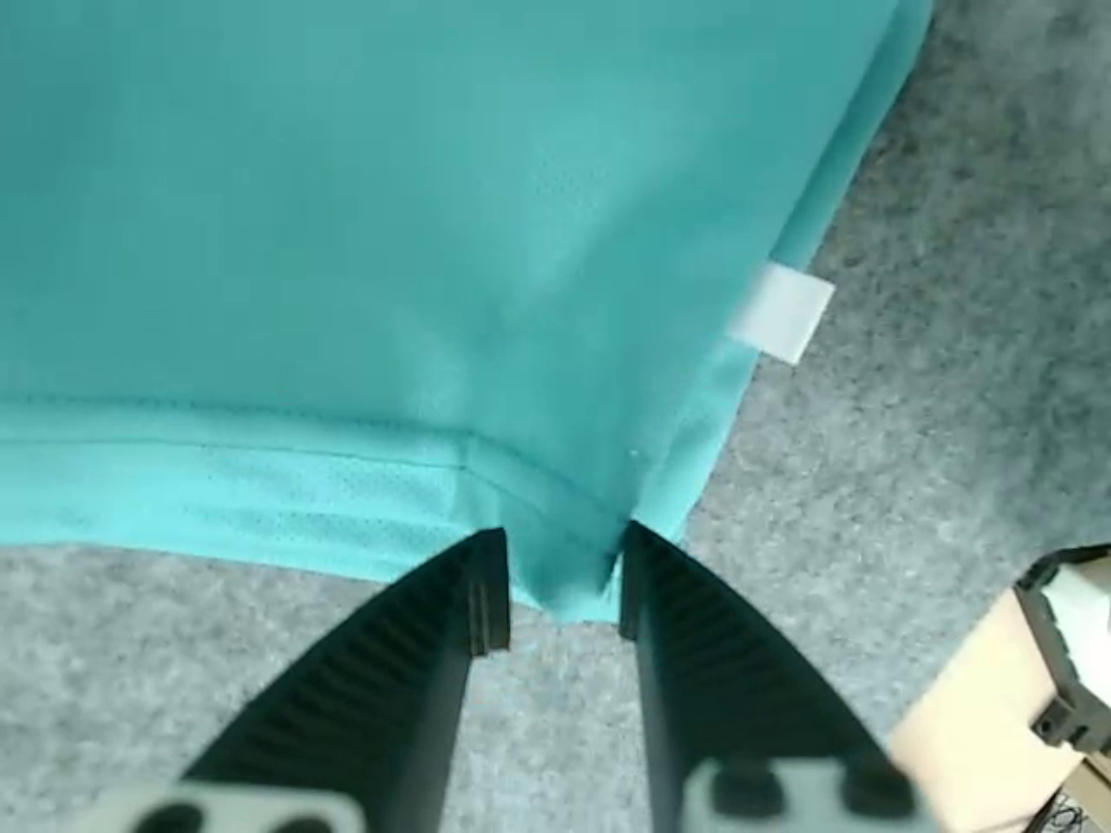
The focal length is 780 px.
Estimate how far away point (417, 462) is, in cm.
13.2
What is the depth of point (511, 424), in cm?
13.2
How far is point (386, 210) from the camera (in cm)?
11.8
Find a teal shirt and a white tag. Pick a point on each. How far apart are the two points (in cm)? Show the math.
Teal shirt: pixel (346, 261), depth ≈ 12.0 cm
White tag: pixel (780, 316), depth ≈ 13.0 cm
Offset across the image ≈ 7.0 cm
Depth offset = 13.0 − 12.0 = 1.0 cm
Straight-line distance = √(offset across the image² + depth offset²) = √(7.0² + 1.0²) = 7.1 cm
